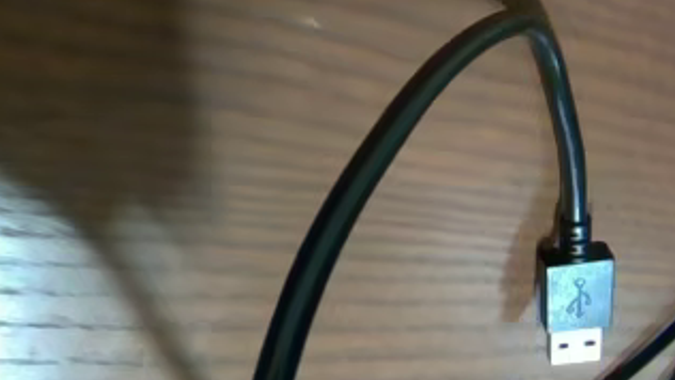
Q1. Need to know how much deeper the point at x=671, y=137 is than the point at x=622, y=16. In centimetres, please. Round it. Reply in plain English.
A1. Depth difference is 3 centimetres.

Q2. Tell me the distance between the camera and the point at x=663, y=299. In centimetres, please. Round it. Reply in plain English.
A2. Around 22 centimetres.

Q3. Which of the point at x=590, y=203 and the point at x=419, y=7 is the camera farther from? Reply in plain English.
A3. The point at x=590, y=203.

